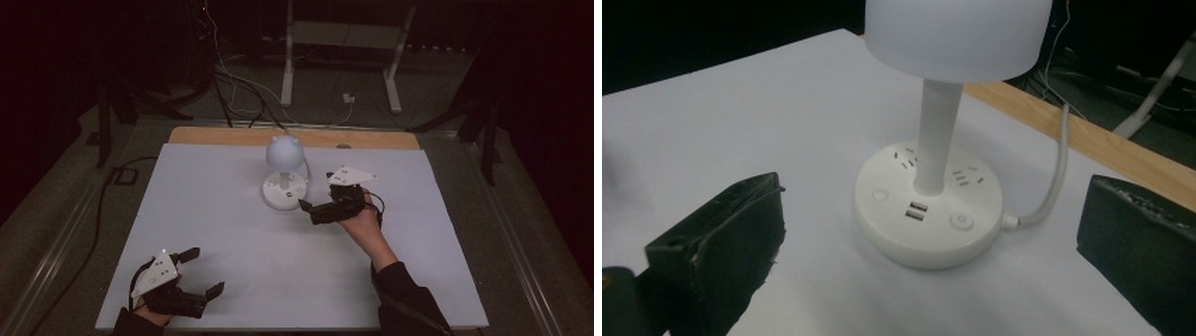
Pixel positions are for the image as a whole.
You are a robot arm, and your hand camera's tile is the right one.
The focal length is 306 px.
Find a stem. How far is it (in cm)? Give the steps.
Position in the image: (937, 132)
Opposite edges: (919, 136), (951, 140)
Apparent span = sqrt((951 - 919)^2 + (140 - 136)^2) = 32 px
Real span ≈ 2.1 cm
Depth = focal length * real span / apparent span = 306 * 2.1 / 32 = 20.1 cm
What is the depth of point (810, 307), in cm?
19.8
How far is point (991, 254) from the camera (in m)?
0.229
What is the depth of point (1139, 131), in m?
1.422
